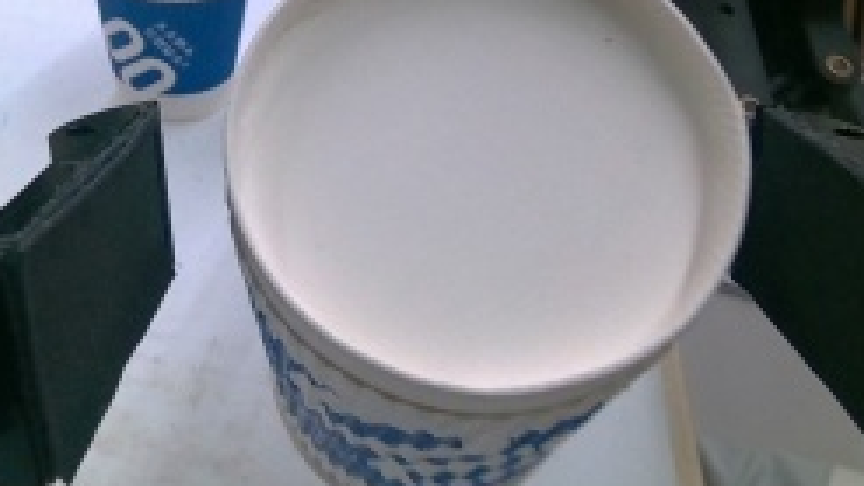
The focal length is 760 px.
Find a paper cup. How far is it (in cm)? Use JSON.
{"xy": [491, 148], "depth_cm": 8.4}
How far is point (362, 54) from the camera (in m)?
0.088
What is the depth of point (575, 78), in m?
0.087
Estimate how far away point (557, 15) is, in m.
0.090
